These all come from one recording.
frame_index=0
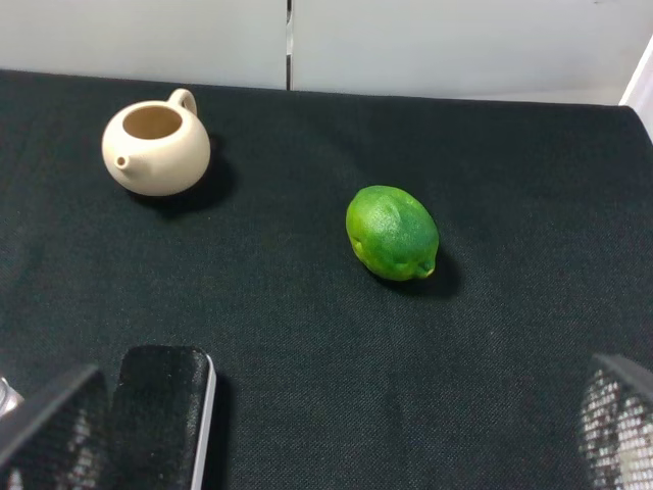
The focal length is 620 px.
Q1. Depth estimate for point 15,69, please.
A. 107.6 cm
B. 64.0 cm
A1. B. 64.0 cm

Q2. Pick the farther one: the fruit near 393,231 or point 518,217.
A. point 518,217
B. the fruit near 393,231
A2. A. point 518,217

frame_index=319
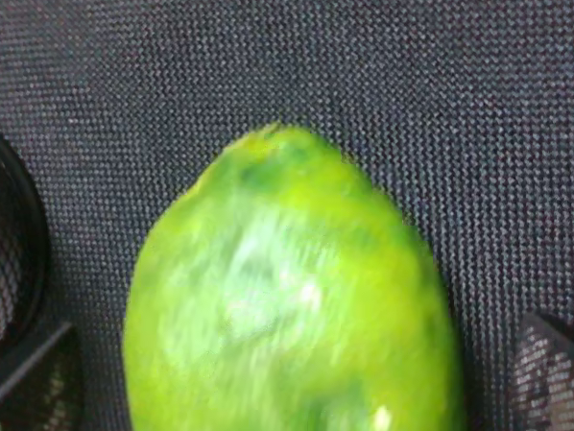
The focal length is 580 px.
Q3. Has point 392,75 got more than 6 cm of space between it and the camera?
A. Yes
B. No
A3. A. Yes

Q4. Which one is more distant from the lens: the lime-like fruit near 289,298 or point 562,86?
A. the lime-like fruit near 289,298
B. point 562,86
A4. B. point 562,86

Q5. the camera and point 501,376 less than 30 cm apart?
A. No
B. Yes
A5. B. Yes

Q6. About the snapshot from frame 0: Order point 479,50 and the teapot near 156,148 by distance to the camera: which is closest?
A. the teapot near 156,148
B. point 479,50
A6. A. the teapot near 156,148

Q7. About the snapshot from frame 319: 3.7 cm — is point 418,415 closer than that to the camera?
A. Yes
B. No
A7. B. No

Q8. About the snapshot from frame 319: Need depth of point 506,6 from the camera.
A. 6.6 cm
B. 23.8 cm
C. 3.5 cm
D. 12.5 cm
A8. D. 12.5 cm

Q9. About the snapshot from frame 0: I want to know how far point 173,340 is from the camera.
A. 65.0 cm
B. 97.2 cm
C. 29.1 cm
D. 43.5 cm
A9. D. 43.5 cm

